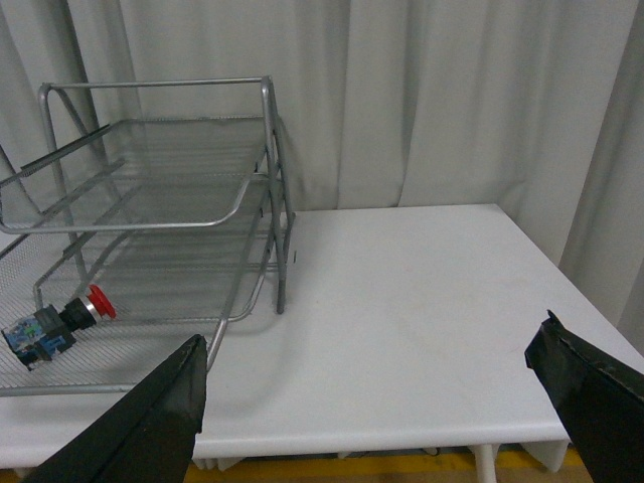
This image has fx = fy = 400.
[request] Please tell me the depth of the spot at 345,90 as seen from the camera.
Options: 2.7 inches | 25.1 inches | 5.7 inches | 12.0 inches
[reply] 25.1 inches
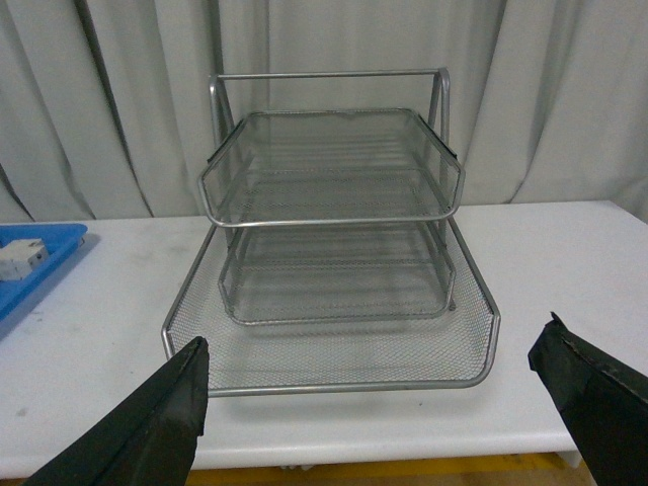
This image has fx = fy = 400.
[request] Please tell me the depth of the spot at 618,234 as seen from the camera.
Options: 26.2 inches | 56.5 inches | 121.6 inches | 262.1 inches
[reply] 26.2 inches
